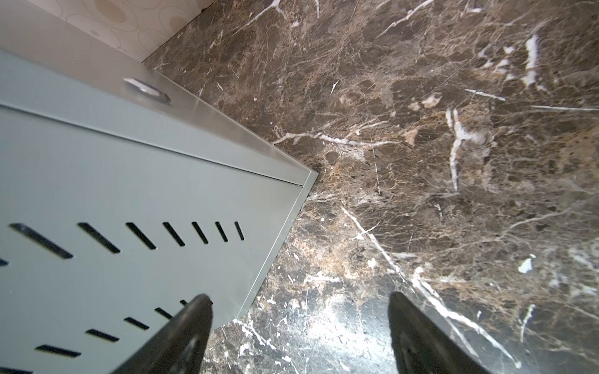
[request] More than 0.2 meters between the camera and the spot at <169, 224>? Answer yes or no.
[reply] no
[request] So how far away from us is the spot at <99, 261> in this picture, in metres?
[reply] 0.12
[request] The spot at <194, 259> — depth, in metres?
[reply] 0.17
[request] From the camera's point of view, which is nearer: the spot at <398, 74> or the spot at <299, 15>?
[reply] spot at <398, 74>
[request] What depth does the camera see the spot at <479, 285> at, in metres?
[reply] 0.17
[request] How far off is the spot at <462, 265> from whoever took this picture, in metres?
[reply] 0.18
